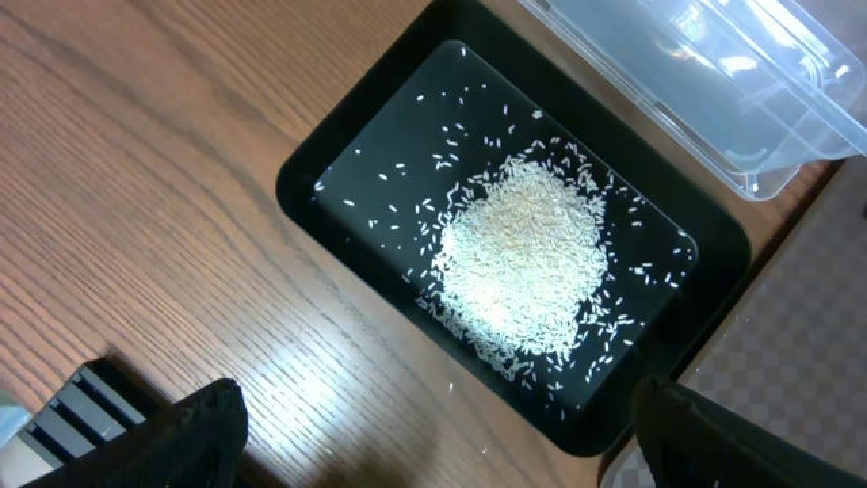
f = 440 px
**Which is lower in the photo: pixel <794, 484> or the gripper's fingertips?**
pixel <794, 484>

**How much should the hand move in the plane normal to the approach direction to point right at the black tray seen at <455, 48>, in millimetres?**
right 14 mm; up 60 mm

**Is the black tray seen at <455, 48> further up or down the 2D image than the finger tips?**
up

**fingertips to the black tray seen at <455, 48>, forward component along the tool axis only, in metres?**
0.282 m

